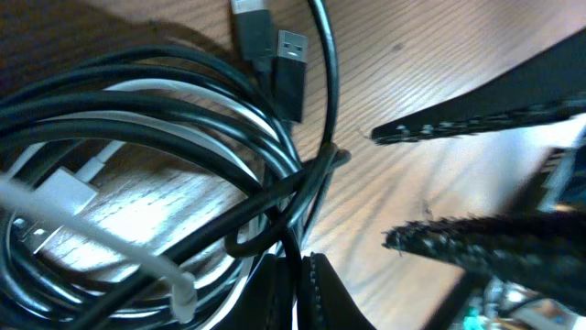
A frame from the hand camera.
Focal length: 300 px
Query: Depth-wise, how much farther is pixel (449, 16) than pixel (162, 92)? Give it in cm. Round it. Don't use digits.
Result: Eleven centimetres.
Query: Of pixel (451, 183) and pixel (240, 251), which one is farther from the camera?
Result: Pixel (451, 183).
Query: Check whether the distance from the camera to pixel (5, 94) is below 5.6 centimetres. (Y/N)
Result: N.
